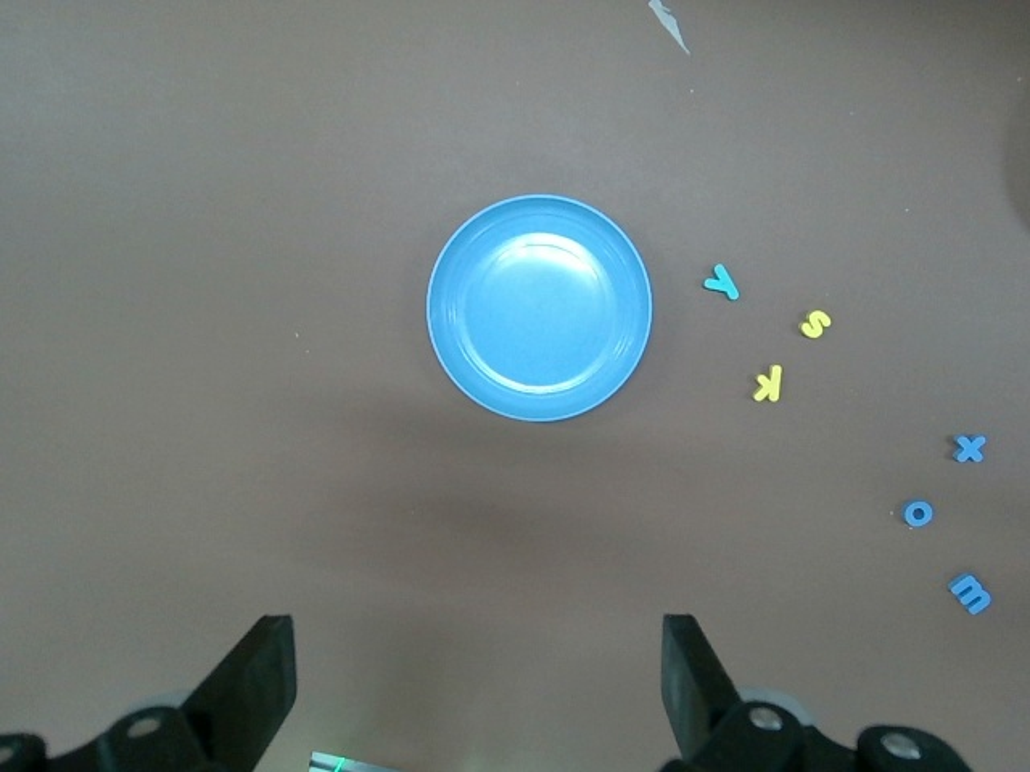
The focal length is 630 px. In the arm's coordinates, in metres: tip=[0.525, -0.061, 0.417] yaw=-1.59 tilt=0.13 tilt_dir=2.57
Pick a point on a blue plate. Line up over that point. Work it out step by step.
Blue plate: pixel (538, 304)
Going straight down, the gripper lands at: (539, 370)
Error right in the picture: about 0.000 m
Error up in the picture: about 0.059 m
Picture right, in the arm's axes = (cos(yaw), sin(yaw)) = (cos(-1.59), sin(-1.59)) = (-0.019, -1.000)
Picture up, in the arm's axes = (-sin(yaw), cos(yaw)) = (1.000, -0.019)
Move = error right * picture right + error up * picture up = 0.000 * (-0.019, -1.000) + 0.059 * (1.000, -0.019) = (0.059, -0.001) m
New position = tip + move = (0.525, -0.061) + (0.059, -0.001) = (0.584, -0.062) m
Length of the move = sqrt(0.059^2 + (-0.001)^2) = 0.059 m
Already lined up (within 0.02 m)? 0.059 >= 0.02, so no
